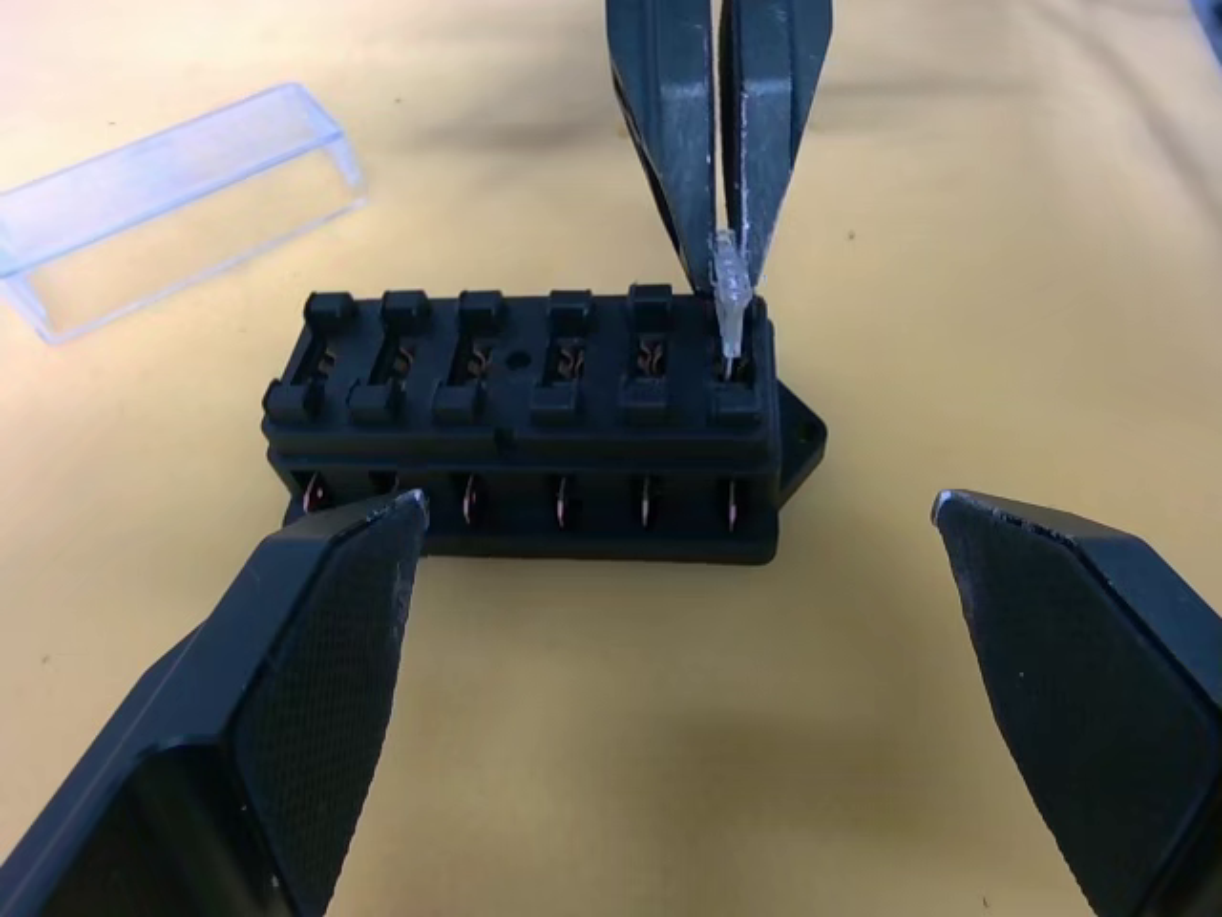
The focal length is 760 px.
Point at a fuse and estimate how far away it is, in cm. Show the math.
Position in the image: (732, 308)
Opposite edges: (727, 231), (739, 356)
Apparent span = sqrt((739 - 727)^2 + (356 - 231)^2) = 126 px
Actual span: about 2.0 cm
Depth = focal length * actual span / apparent span = 760 * 2.0 / 126 = 12.1 cm
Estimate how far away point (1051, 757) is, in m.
0.07
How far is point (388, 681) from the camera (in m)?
0.09
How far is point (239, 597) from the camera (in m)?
0.07
